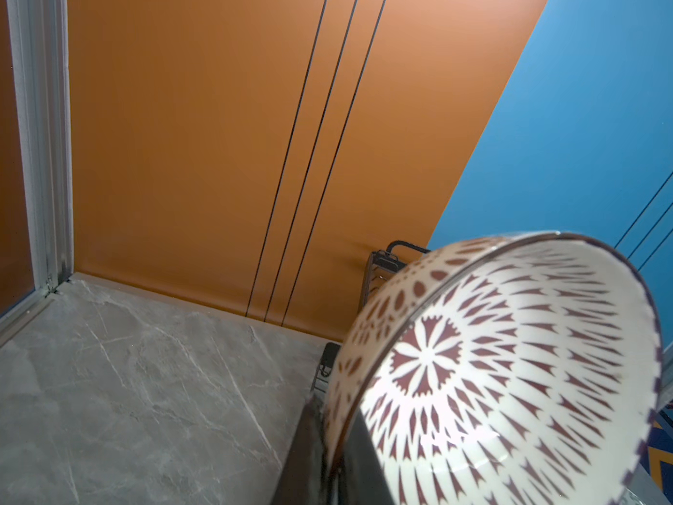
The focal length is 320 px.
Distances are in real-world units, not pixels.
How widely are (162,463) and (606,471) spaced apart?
436 millimetres

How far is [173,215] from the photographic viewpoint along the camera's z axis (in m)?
0.548

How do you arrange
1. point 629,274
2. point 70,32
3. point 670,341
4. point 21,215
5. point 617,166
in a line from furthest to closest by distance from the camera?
1. point 670,341
2. point 617,166
3. point 21,215
4. point 70,32
5. point 629,274

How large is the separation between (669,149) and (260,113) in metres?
0.635

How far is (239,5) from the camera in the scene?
0.407 metres

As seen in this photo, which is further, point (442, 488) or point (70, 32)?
point (70, 32)

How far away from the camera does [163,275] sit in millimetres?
604

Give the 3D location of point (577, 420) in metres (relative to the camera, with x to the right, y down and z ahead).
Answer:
(0.088, 0.057, 0.124)

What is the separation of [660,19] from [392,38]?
14.04 inches

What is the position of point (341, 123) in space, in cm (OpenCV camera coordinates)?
(0.7, -18.2, 48.1)

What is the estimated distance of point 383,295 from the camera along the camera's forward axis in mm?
87

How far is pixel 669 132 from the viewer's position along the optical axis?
1.620 feet

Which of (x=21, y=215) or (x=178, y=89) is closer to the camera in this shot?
(x=178, y=89)

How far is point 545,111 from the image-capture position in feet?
1.565

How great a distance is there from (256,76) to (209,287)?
1.198 feet

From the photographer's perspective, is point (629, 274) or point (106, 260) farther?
point (106, 260)

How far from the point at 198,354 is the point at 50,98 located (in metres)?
0.407

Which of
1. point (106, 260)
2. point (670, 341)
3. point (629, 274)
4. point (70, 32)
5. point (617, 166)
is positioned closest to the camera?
point (629, 274)

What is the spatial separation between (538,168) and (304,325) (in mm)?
493

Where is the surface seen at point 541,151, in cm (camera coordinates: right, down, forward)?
(32.1, -14.8, 50.5)

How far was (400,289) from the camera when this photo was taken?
8.2cm

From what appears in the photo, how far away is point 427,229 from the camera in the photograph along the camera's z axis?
56.8 cm

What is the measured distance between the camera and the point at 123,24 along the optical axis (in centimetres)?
41.4
